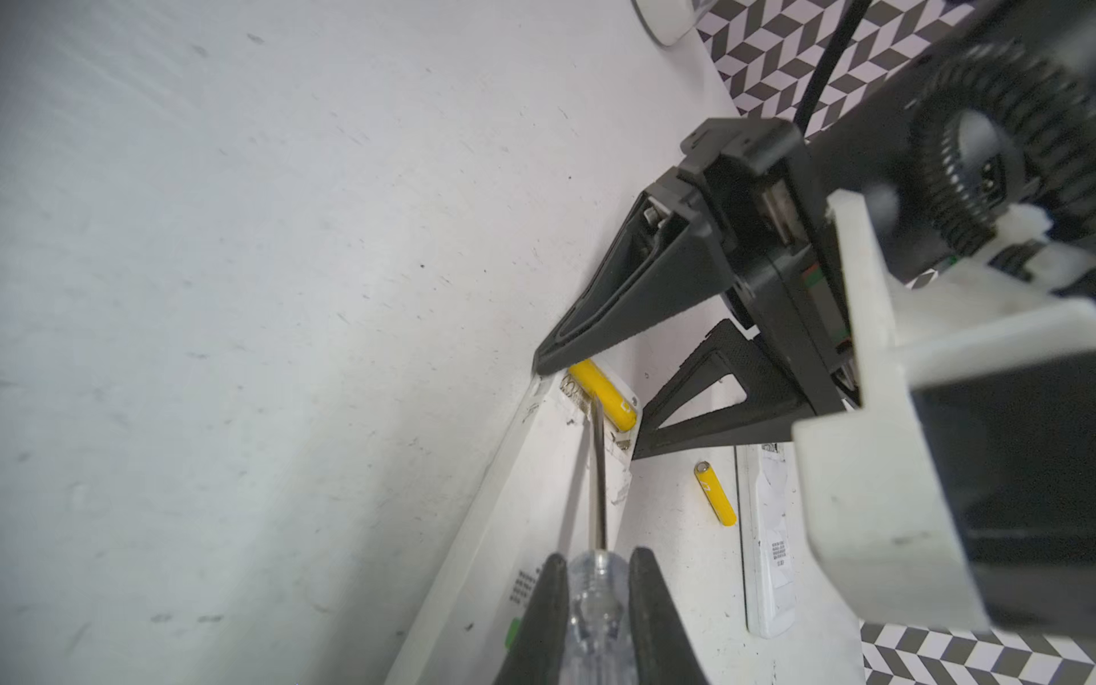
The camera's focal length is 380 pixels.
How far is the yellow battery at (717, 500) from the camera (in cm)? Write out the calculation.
True size ≈ 4.2 cm
Endpoints: (699, 462), (730, 525)
Size in the image = sqrt((730 - 699)^2 + (525 - 462)^2) = 70 px
Depth = focal length * true size / size in the image = 380 * 4.2 / 70 = 22.8 cm
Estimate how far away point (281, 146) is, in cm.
10.0
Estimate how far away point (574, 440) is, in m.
0.137
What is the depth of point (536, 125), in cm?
18.0
